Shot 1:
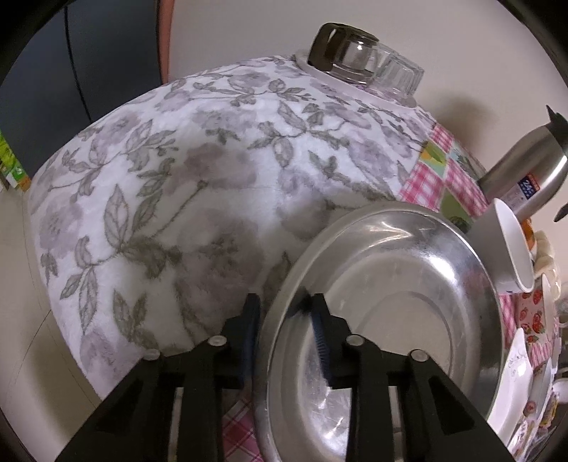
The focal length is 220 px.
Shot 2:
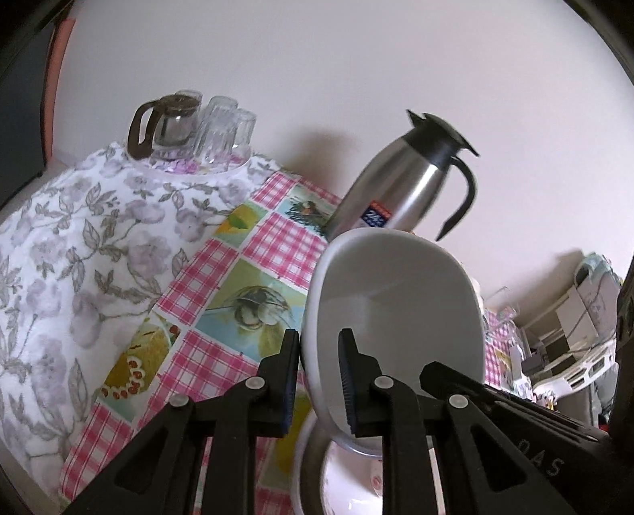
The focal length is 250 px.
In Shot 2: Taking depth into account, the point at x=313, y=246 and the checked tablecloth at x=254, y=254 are 4.2 inches apart.
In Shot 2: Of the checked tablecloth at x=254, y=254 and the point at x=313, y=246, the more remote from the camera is the point at x=313, y=246.
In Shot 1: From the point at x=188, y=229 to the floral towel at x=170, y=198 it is 1.3 inches.
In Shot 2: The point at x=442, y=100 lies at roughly 15.3 inches from the camera.
